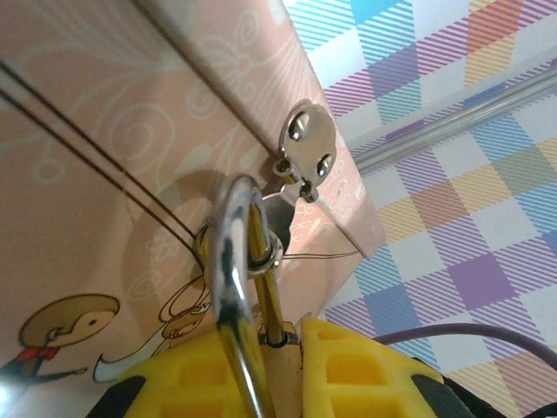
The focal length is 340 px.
### i need the depth for the spot at pixel <494, 125>
A: 13.7 inches B: 29.4 inches C: 6.4 inches
B

### how far between the spot at pixel <417, 16> and the spot at pixel <465, 139>
A: 9.1 inches B: 13.2 inches C: 19.2 inches D: 6.2 inches
B

### How far into the scene is the spot at pixel <498, 374>, counting from the camera?
A: 12.2 inches B: 22.9 inches C: 42.9 inches D: 80.6 inches
B

### From the camera, how far is the spot at pixel <484, 82>?
A: 14.8 inches B: 7.9 inches C: 27.7 inches
C

### What's the depth to the spot at pixel <417, 16>?
A: 14.4 inches B: 21.3 inches
B

### What is the direct line distance between the spot at pixel <473, 120> and the spot at pixel <498, 374>?
A: 159.6 inches B: 20.2 inches C: 40.3 inches D: 80.2 inches
B

### Say how far the spot at pixel <494, 125> is from the spot at pixel <484, 82>.
A: 8.4 inches B: 4.1 inches C: 17.3 inches D: 35.8 inches
B

### How far is the spot at pixel <465, 139> from where the picture was taken?
A: 9.3 inches B: 20.3 inches C: 13.7 inches D: 29.9 inches
D

